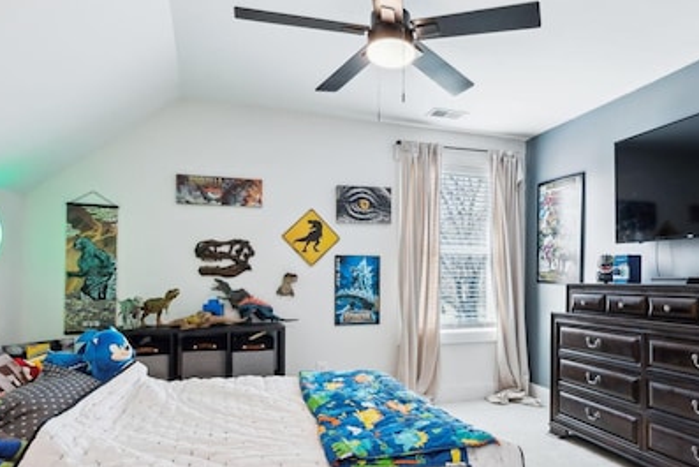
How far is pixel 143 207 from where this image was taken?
4.32 metres

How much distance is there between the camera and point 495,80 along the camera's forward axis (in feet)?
11.9

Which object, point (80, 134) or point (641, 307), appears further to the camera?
point (80, 134)

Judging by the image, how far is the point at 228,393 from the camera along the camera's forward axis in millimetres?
2491

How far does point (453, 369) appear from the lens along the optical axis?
4.69m

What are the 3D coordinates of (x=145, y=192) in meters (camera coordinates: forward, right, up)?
(4.33, -1.58, 0.29)

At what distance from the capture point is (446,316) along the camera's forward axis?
15.8 ft

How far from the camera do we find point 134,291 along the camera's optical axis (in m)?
4.22

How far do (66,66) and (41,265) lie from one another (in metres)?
1.86

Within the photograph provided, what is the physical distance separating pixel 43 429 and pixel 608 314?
3095mm

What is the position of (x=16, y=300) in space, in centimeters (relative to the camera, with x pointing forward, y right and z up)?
(402, -238, -52)

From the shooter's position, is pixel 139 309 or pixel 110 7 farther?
pixel 139 309

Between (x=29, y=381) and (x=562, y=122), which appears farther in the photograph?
(x=562, y=122)

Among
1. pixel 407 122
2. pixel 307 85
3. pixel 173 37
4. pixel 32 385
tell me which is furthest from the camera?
pixel 407 122

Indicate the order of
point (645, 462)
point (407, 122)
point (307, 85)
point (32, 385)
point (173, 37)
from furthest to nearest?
point (407, 122)
point (307, 85)
point (173, 37)
point (645, 462)
point (32, 385)

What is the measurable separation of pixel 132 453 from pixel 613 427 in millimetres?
2776

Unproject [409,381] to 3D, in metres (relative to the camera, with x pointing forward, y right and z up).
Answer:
(4.47, 0.57, -1.39)

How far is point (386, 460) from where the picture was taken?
1475 mm

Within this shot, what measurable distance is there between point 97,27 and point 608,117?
3563mm

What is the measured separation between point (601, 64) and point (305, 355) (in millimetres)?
3282

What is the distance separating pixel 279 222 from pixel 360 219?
0.72 m

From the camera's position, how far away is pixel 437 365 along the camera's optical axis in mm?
4531

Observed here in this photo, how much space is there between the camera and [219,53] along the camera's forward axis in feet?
11.7
